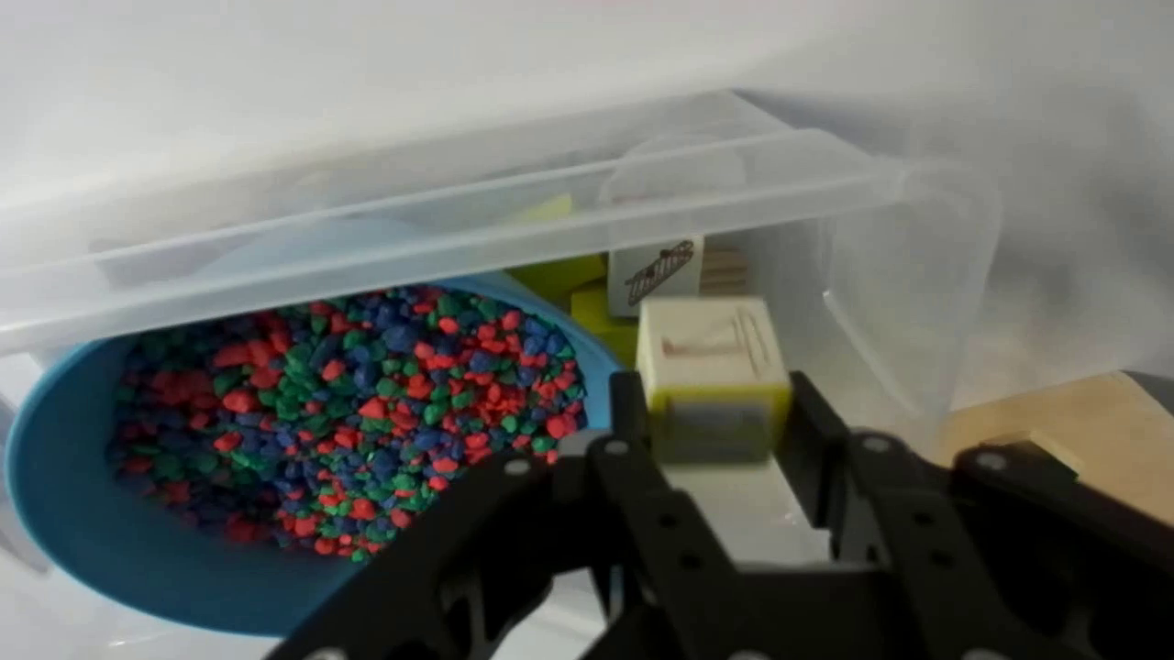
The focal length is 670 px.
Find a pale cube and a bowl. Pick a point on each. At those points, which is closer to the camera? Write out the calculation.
Pale cube: pixel (706, 343), depth ≈ 16.0 cm
Bowl: pixel (78, 487), depth ≈ 19.1 cm
Compare the depths: 16.0 < 19.1
Answer: pale cube
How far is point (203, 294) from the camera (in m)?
0.12
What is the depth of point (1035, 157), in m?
0.26
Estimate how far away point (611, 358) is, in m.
0.19
